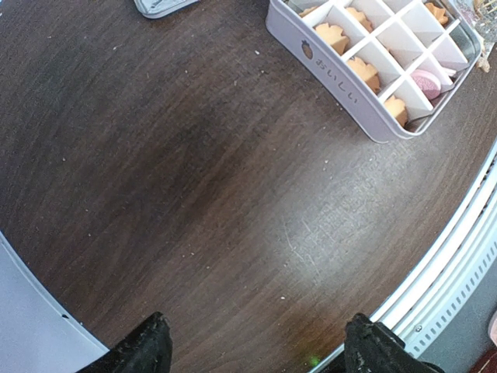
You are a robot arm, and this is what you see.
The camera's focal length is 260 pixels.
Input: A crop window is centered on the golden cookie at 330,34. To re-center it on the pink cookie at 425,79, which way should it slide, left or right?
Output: right
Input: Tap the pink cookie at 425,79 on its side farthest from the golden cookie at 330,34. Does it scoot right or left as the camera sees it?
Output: left
